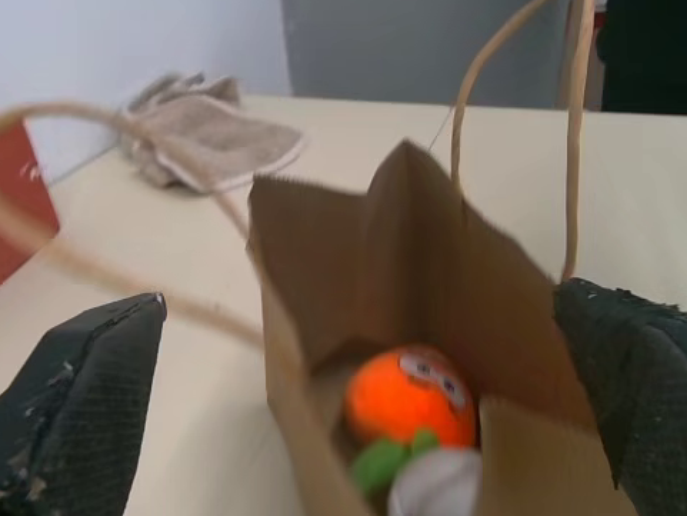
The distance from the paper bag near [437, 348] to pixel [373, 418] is 6.3 cm.
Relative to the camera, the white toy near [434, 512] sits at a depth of 22.1 cm.
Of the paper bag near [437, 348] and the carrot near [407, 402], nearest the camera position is the carrot.
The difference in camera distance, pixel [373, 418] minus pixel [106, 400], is 21.1 cm.
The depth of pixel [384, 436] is 27.7 cm.
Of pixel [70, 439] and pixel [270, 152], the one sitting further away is pixel [270, 152].
